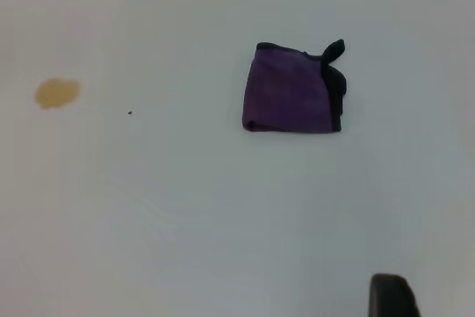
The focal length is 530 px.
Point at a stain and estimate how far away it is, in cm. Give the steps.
Pixel: (55, 92)
Opposite edges: (35, 93), (78, 93)
Apparent span = 78 - 35 = 43 px
True span ~ 4.9 cm
Depth = focal length * true span / apparent span = 530 * 4.9 / 43 = 60.4 cm
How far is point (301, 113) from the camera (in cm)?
59.0
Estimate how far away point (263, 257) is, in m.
0.51
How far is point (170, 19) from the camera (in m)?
0.69
